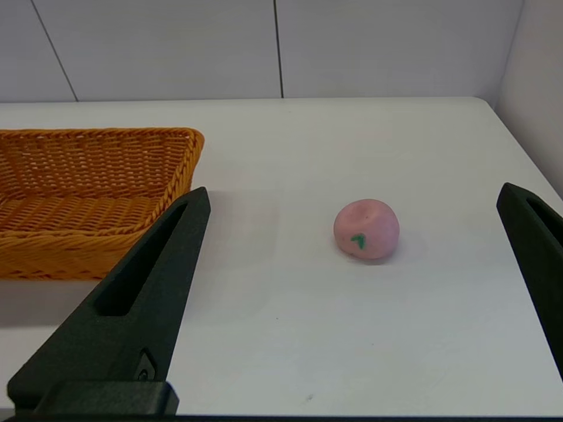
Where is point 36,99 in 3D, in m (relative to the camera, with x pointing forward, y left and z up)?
(0.659, 0.440, 0.202)

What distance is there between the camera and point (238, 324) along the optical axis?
0.33m

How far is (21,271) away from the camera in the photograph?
0.35m

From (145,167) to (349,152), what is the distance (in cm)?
26.7

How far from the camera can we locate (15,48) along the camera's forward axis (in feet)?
1.98

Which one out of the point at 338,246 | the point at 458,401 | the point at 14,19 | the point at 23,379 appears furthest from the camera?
the point at 14,19

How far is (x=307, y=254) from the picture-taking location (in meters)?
0.38

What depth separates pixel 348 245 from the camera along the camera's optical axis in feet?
1.20

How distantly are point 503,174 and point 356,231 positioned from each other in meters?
0.26

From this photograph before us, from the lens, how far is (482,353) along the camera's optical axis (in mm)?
297

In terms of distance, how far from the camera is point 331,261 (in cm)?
37.5

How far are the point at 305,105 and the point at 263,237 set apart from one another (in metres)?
0.32

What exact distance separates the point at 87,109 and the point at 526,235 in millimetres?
708

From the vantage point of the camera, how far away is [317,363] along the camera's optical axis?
0.30 m

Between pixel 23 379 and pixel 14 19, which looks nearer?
pixel 23 379

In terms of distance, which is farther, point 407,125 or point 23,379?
point 407,125

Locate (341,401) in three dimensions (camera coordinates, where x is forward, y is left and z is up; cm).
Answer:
(27.4, -4.5, -14.3)

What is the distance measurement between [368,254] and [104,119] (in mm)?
495

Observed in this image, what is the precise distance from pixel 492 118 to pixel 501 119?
0.03 meters

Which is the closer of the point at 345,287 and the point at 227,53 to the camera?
the point at 345,287

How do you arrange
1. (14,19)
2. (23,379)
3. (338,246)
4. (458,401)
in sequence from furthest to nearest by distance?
(14,19) → (338,246) → (458,401) → (23,379)

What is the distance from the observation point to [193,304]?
34.2 centimetres

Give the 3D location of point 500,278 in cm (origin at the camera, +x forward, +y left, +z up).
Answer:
(35.3, -21.2, -6.5)
